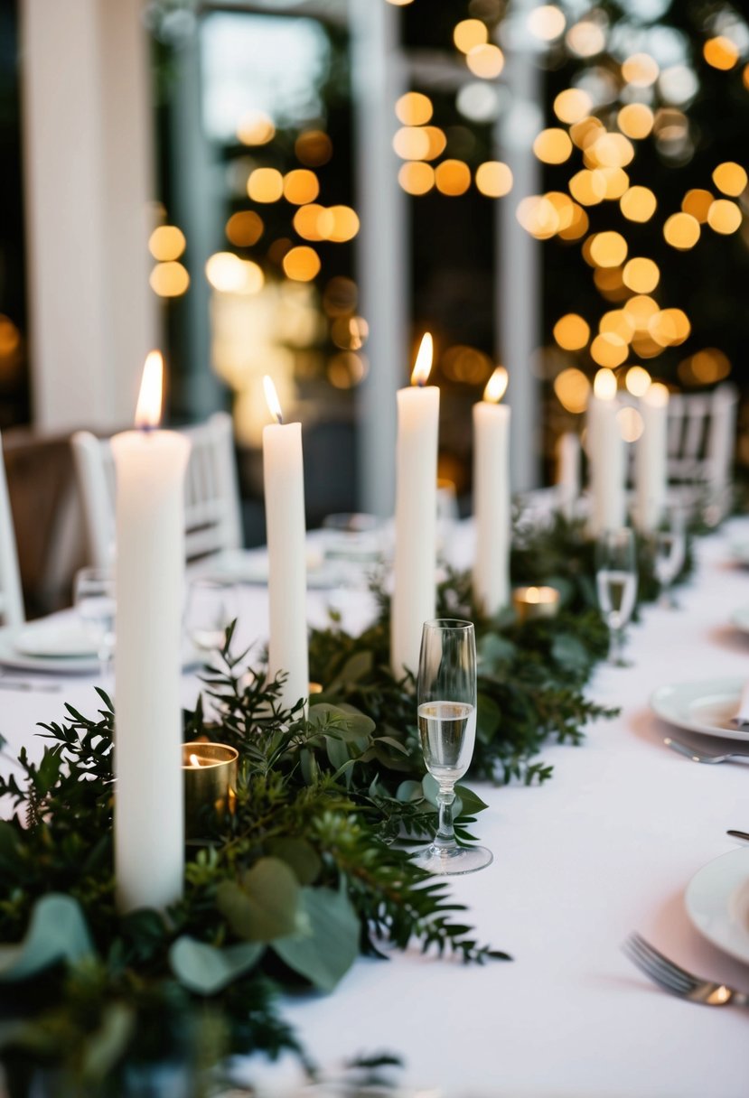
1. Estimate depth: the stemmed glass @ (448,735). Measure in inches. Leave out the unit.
49.9
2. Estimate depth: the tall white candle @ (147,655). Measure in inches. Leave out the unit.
42.5
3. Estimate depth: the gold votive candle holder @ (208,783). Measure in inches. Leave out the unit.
46.9
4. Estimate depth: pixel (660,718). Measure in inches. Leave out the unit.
63.7
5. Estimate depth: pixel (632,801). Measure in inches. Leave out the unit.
56.0
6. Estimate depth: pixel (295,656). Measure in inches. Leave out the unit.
53.4
